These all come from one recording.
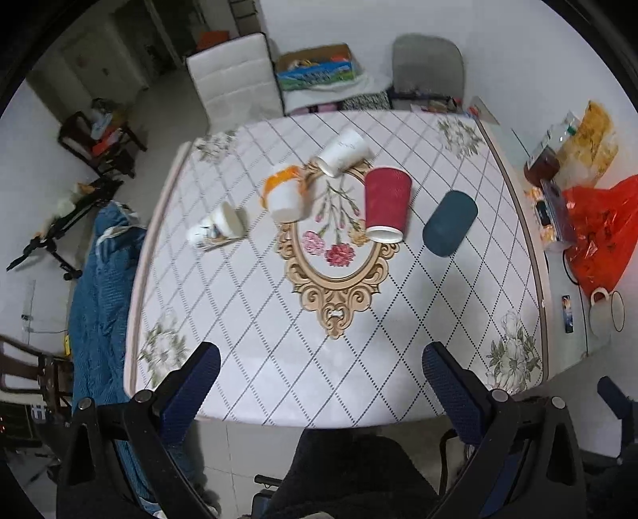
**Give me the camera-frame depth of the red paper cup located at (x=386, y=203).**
37.4 cm

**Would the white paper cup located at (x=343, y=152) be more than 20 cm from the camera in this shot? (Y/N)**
Y

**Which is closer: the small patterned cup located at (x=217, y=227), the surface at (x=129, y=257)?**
The small patterned cup located at (x=217, y=227)

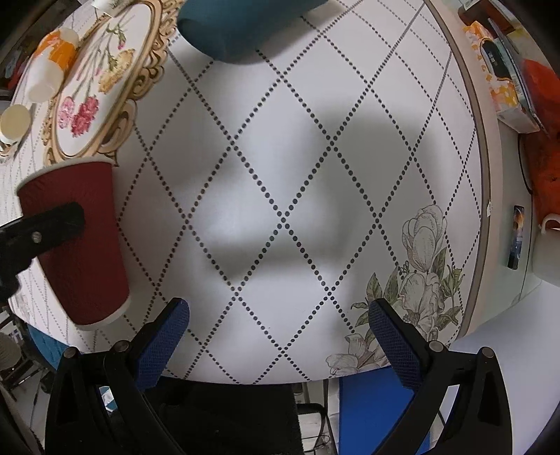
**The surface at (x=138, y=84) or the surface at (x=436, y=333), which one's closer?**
The surface at (x=138, y=84)

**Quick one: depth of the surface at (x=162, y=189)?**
15.3 cm

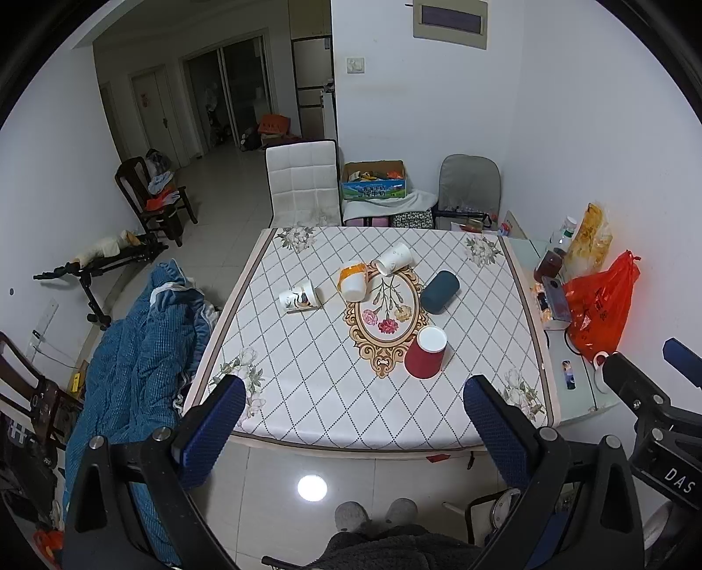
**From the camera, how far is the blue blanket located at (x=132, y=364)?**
91.5 cm

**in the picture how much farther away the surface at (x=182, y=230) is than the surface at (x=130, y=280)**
39.5 cm

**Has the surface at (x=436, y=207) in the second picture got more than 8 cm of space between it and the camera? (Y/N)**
Y

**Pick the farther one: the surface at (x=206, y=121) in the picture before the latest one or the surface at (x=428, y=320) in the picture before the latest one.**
The surface at (x=428, y=320) in the picture before the latest one

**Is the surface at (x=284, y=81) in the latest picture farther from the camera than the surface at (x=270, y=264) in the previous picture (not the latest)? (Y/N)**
Y

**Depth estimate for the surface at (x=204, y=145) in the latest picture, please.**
402.4 cm

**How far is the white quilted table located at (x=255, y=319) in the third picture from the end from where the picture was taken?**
40.6 cm

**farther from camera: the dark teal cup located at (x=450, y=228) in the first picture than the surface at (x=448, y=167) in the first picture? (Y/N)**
N

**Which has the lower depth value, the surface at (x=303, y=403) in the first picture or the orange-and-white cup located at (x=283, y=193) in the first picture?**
The surface at (x=303, y=403) in the first picture

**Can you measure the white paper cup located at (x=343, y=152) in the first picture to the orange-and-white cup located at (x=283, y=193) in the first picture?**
14.8 cm

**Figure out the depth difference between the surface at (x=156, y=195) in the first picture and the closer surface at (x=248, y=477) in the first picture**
68.8 cm

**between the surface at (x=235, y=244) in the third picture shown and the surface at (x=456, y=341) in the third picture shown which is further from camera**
The surface at (x=235, y=244) in the third picture shown

